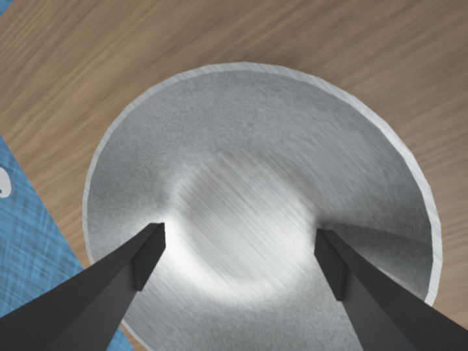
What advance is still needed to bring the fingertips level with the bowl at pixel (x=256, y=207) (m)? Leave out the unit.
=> 0.013
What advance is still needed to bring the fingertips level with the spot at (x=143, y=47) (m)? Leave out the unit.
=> 0.036
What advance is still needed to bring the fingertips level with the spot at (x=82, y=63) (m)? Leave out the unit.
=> 0.045
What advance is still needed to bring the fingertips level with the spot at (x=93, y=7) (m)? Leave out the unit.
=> 0.044
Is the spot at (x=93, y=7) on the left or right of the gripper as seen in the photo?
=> left
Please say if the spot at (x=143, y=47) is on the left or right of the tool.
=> left
